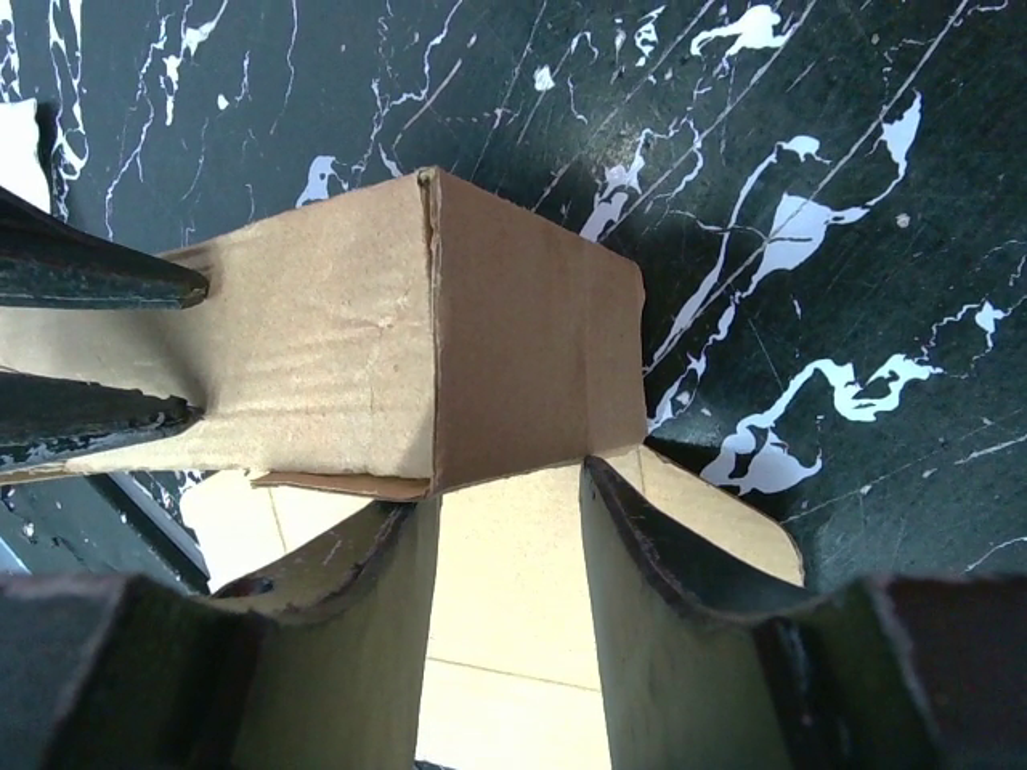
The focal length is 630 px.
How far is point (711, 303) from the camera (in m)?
0.167
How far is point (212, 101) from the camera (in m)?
0.238
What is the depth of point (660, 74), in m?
0.159
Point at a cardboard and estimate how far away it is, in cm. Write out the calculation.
Position in the image: (405, 337)
Edge pixels: (294, 211), (361, 493)
Apparent size = √((361 − 294)² + (493 − 211)²) = 290 px
True size ≈ 5.3 cm
Distance = focal length × true size ÷ apparent size = 630 × 5.3 ÷ 290 = 11.5 cm
